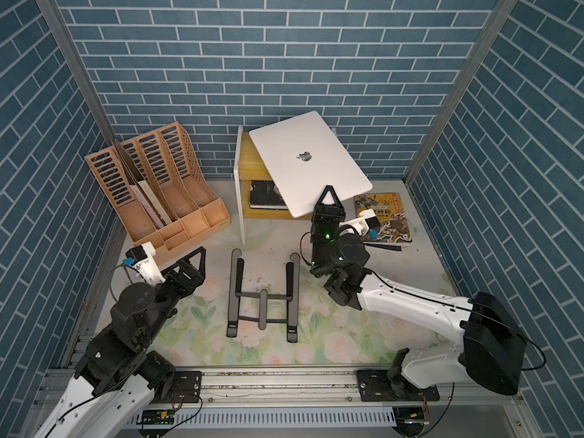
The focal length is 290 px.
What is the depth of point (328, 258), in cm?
56.1
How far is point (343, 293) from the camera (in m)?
0.584
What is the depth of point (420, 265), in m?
0.987
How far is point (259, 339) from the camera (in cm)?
83.1
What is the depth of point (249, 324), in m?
0.856
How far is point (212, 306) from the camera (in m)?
0.891
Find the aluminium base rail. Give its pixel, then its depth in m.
(308, 392), 0.746 m
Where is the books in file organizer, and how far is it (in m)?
(159, 219), 0.938 m
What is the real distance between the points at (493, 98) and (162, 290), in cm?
100.9
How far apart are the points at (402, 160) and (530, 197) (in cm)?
53.1
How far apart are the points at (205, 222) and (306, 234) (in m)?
0.467
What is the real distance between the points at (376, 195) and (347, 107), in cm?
36.6
